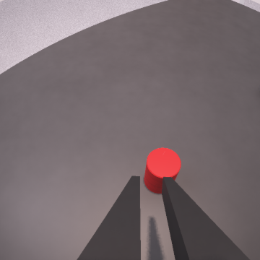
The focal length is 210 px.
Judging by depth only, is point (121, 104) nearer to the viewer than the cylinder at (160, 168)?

no

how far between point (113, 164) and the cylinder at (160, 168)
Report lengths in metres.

Just about 0.075 metres.

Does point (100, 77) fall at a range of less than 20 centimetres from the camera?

no

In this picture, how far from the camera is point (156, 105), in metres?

Somewhere near 0.316 metres.

